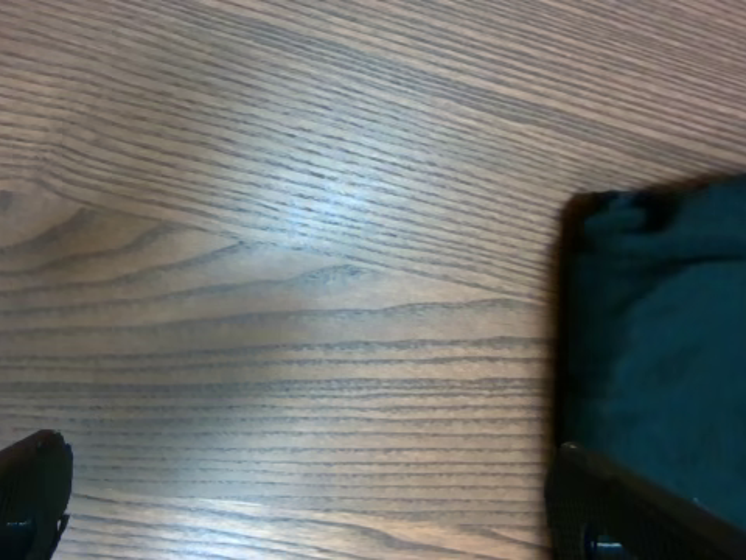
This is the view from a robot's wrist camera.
**Should the jaws be shifted right to match up with the dark fabric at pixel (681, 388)?
1. No 2. Yes**
2

**Say the depth of the dark fabric.
1. 0.47 m 2. 0.25 m 3. 0.14 m 4. 0.88 m**
2

